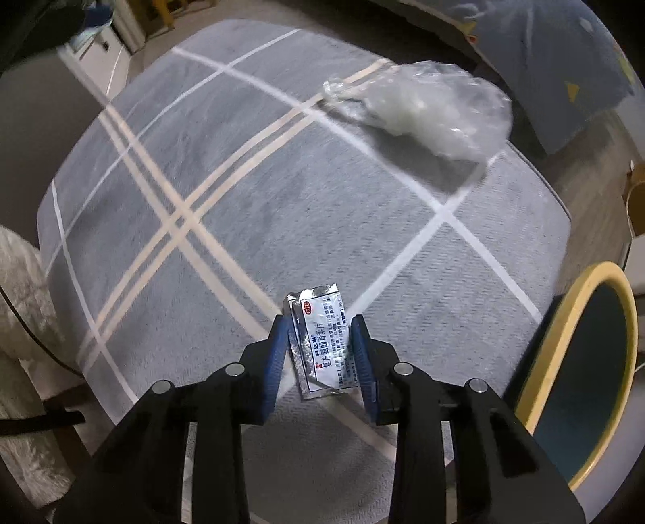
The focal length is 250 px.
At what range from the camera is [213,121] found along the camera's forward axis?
166mm

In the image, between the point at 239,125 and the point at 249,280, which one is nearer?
the point at 249,280

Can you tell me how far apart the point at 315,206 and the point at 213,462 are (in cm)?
13.6

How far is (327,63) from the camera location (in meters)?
0.173

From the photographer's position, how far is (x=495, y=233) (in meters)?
0.137

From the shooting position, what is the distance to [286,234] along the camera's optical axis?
0.473 ft

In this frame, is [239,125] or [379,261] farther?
[239,125]

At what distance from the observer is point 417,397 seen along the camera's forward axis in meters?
0.061

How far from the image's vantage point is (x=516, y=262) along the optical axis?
131 mm

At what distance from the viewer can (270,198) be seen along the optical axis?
149 millimetres

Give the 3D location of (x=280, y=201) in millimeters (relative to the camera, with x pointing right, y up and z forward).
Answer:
(-24, 38, 149)

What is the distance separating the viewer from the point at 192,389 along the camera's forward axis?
68 millimetres

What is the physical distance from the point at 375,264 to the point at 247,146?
12.1 centimetres

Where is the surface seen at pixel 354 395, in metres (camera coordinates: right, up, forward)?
(0.019, -0.072, 0.122)

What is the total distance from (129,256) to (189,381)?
0.331 ft

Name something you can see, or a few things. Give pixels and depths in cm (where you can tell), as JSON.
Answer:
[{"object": "silver foil medicine packet", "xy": [322, 346], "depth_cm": 11.6}, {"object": "crumpled clear plastic bag", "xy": [431, 108]}, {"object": "grey plaid cloth", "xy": [241, 201], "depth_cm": 15.0}]

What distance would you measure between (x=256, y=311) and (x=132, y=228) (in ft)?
0.400
